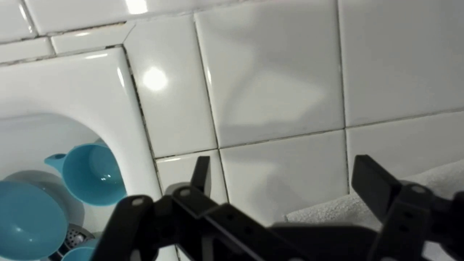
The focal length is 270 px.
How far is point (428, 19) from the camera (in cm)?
20.8
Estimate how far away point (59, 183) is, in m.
0.425
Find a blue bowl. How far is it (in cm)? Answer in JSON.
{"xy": [33, 216], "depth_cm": 42.7}
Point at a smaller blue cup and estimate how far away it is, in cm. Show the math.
Location: (87, 168)
Edge pixels: (75, 147), (96, 205)
Span in pixels = sqrt((96 - 75)^2 + (205 - 147)^2) = 62 px
Actual span: about 8.9 cm
Distance = focal length * actual span / span in pixels = 270 * 8.9 / 62 = 38.8 cm
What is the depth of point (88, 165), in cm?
40.1
